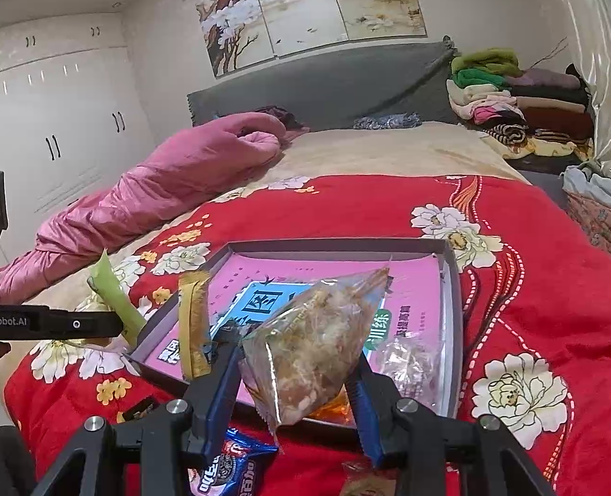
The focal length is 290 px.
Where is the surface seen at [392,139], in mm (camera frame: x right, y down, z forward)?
(383, -482, 1165)

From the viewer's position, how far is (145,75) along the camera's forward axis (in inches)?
89.96

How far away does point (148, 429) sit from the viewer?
5.7cm

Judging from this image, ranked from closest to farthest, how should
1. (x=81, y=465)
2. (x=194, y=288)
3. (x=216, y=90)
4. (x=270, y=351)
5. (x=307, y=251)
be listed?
(x=81, y=465) → (x=270, y=351) → (x=194, y=288) → (x=307, y=251) → (x=216, y=90)

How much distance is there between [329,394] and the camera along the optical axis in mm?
79

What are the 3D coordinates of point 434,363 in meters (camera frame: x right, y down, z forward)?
(0.088, 0.076, 0.169)

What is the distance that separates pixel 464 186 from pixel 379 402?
0.56 metres

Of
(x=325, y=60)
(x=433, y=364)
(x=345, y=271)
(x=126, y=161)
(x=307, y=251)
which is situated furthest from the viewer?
(x=126, y=161)

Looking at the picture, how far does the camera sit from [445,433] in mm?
61

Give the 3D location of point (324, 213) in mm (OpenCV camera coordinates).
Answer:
(34, -62, 512)

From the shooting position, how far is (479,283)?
258 millimetres

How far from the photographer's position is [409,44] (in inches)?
62.01

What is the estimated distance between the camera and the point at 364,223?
0.45m

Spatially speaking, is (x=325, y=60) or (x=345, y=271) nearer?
(x=345, y=271)

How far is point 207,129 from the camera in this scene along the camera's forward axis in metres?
0.85

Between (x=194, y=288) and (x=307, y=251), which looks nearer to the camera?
(x=194, y=288)

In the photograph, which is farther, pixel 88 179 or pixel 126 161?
pixel 126 161

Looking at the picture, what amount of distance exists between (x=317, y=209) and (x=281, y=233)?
10.1 cm

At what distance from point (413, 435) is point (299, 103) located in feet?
7.27

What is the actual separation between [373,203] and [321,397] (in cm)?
46.2

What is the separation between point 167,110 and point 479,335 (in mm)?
3075

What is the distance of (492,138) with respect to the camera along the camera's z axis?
1.19 m

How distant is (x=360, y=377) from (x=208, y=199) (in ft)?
2.95
